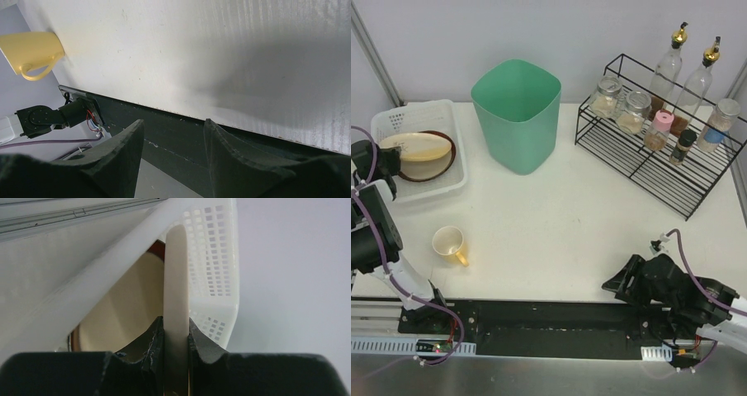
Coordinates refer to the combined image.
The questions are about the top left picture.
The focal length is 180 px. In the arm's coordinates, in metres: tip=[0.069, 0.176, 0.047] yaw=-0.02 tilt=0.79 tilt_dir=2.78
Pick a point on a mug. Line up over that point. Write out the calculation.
Mug: at (31, 49)
Going straight down, the gripper lands at: (199, 102)
Offset right in the image ≈ -0.391 m
Offset up in the image ≈ -0.029 m, ignoring height (the point only appears above the landing spot because of the viewpoint)
Image right, in the arm's axes = (cos(yaw), sin(yaw)) = (cos(-0.02), sin(-0.02)) = (1.000, -0.020)
Image up, in the arm's axes = (-sin(yaw), cos(yaw)) = (0.020, 1.000)
Move = offset right × image right + offset up × image up = -0.391 × (1.000, -0.020) + (-0.029) × (0.020, 1.000) = (-0.392, -0.021) m
Goal = tip + move = (0.069, 0.176) + (-0.392, -0.021) = (-0.323, 0.155) m
Distance to move = √((-0.392)² + (-0.021)²) = 0.393 m
Already lined up (within 0.02 m)? 0.393 ≥ 0.02, so no
